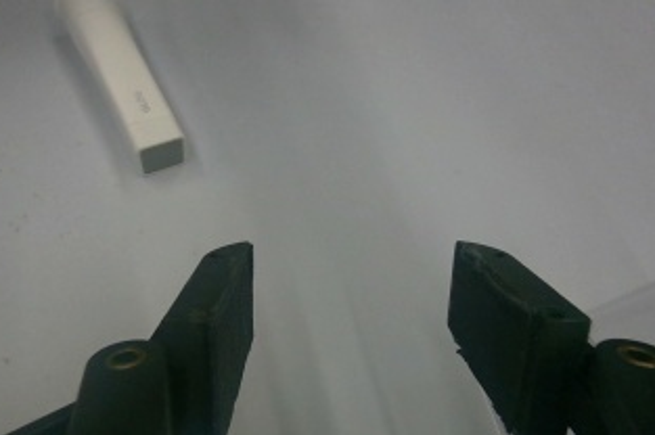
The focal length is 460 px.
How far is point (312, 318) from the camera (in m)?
0.174
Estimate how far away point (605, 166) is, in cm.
24.0
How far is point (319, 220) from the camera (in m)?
0.194
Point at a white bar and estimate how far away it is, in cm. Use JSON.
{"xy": [124, 88], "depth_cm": 18.0}
